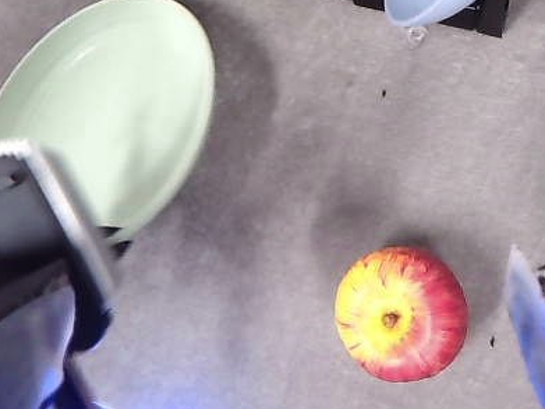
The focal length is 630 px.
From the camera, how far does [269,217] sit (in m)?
0.42

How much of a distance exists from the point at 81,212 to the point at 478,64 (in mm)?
267

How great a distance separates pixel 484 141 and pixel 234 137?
166 mm

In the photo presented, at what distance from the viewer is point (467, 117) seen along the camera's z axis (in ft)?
1.28

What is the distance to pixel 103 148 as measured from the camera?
464 mm

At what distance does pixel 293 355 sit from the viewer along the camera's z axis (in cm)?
40.6

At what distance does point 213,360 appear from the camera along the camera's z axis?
0.42 metres

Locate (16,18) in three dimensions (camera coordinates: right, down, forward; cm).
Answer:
(-20.5, -14.9, 50.5)

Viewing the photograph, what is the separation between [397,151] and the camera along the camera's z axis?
0.40 metres

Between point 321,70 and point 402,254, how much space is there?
15.1cm

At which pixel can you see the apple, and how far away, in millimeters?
(400, 314), 329 millimeters

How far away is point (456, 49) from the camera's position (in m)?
0.40

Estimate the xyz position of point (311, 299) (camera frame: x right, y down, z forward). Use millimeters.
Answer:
(25, 60, 406)

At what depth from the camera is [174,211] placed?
1.450 ft

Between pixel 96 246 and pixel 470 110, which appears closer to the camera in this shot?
pixel 96 246

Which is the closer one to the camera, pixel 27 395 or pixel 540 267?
pixel 27 395

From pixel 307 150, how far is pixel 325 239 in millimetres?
61

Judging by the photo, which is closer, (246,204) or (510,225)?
(510,225)
